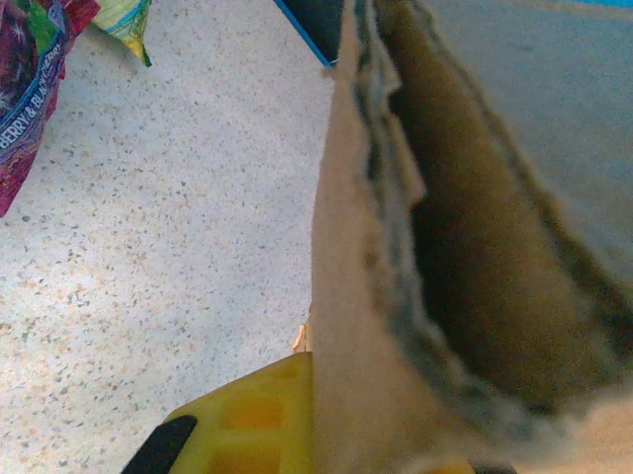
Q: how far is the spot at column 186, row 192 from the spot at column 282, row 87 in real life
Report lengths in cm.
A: 21 cm
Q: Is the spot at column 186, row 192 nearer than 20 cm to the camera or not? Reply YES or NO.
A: NO
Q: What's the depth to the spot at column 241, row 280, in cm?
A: 34 cm
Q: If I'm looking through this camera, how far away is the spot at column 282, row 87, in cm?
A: 43 cm
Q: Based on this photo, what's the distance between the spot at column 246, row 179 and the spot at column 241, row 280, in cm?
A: 9 cm
